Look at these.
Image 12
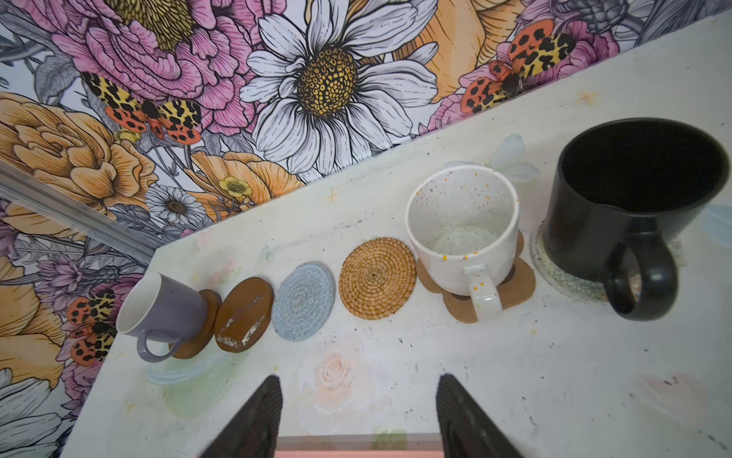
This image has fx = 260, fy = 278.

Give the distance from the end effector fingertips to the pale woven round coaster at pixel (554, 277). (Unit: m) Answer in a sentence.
The distance from the fingertips to the pale woven round coaster at pixel (554, 277) is 0.241 m.
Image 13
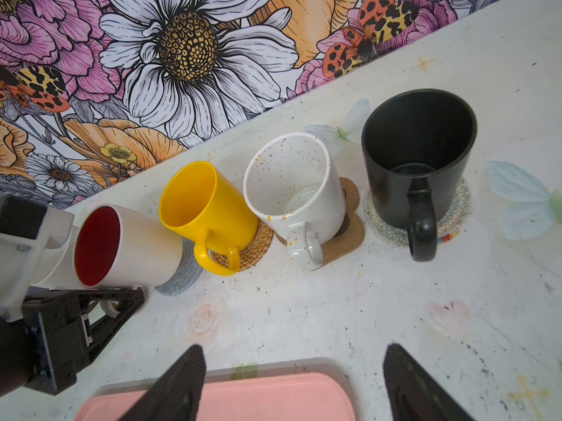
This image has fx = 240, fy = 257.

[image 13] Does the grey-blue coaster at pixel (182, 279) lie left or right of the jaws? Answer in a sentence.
To grasp the grey-blue coaster at pixel (182, 279), the jaws have to slide left.
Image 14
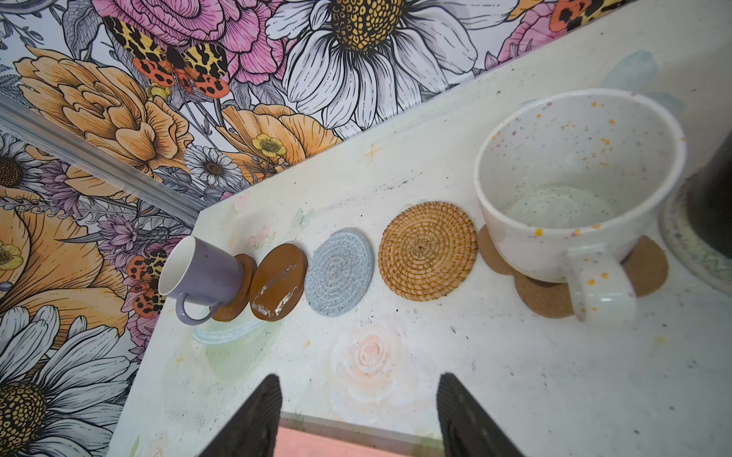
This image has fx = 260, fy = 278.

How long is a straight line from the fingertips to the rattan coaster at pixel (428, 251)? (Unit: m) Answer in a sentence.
Right now, the rattan coaster at pixel (428, 251) is 0.194 m from the gripper tips.
